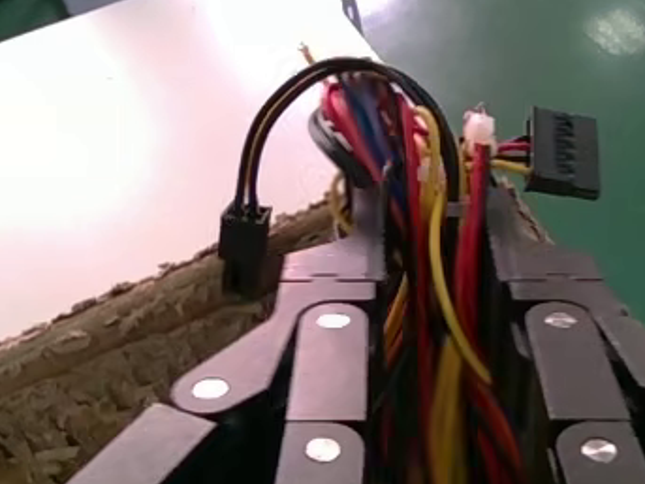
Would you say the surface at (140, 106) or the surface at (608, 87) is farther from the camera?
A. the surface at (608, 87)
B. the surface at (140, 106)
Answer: A
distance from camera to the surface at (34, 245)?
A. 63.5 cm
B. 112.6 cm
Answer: A
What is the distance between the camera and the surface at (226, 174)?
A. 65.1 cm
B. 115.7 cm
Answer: A
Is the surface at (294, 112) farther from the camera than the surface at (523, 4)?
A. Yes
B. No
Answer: B
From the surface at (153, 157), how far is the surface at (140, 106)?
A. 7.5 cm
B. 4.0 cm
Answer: A
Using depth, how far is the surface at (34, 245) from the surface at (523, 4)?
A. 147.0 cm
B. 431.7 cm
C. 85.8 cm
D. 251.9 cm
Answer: A
